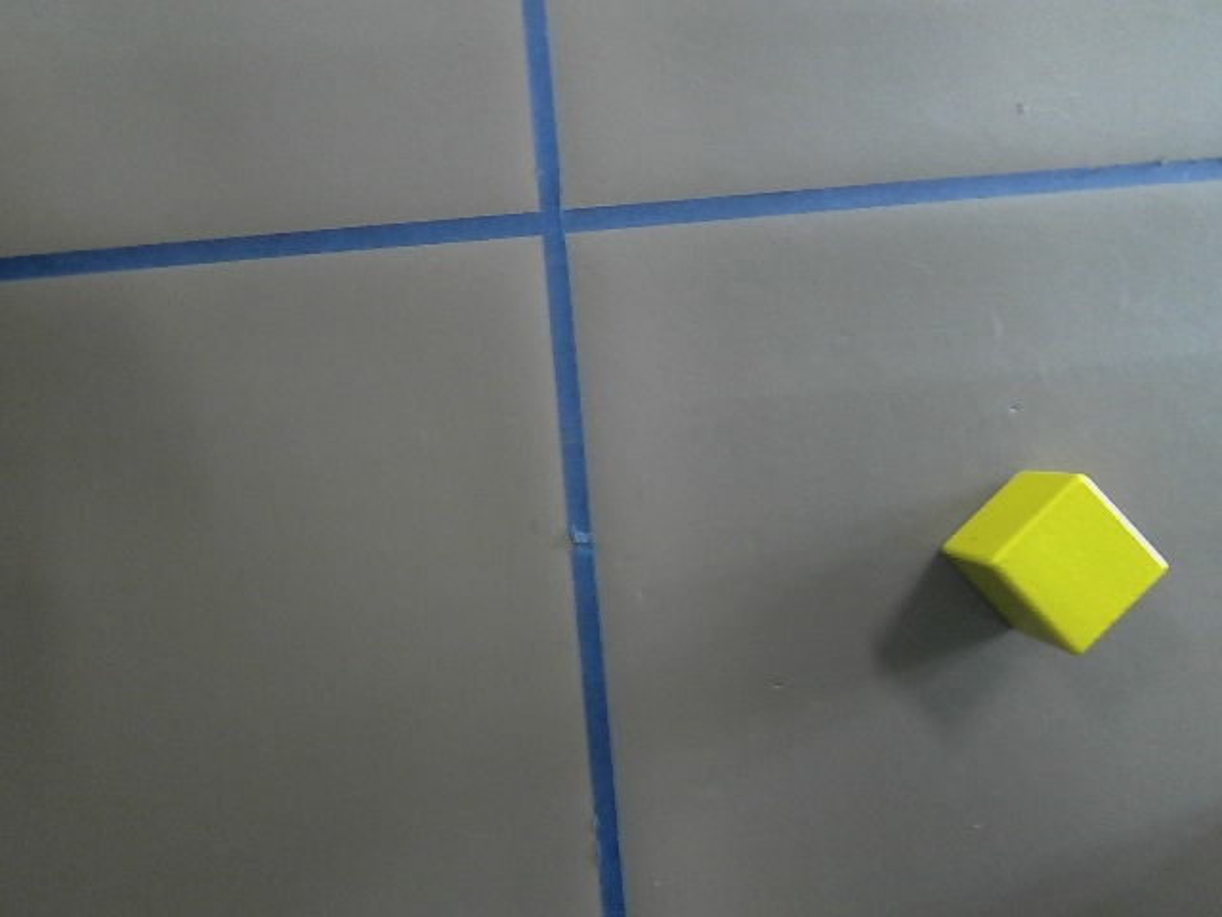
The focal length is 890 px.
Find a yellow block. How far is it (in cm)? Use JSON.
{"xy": [1051, 549], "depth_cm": 33.3}
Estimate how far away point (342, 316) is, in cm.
37.1
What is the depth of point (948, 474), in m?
0.380
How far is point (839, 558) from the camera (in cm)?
37.8
